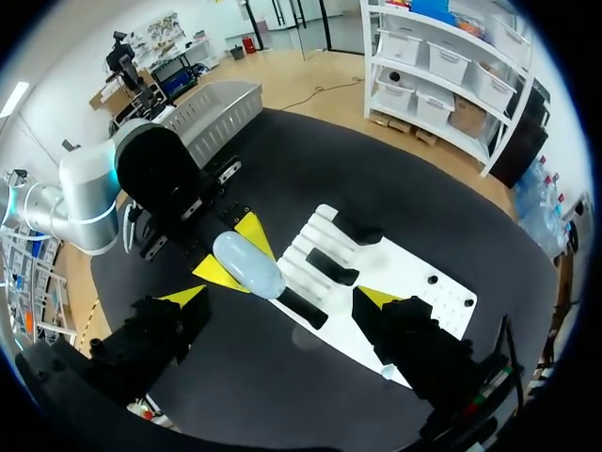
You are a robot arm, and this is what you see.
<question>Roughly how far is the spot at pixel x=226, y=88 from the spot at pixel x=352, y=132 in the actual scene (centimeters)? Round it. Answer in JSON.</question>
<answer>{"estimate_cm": 39}</answer>
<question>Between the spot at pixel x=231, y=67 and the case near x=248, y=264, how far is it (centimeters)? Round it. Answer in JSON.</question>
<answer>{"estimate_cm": 390}</answer>
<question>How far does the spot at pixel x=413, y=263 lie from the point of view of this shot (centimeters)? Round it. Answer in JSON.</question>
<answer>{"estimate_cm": 23}</answer>
